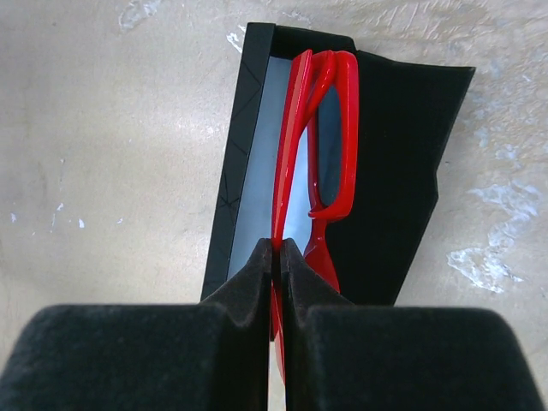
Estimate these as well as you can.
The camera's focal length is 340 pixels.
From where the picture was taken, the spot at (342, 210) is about 13.1 cm away.
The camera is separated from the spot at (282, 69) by 16.4 cm.
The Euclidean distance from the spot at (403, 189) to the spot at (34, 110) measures 25.8 cm.
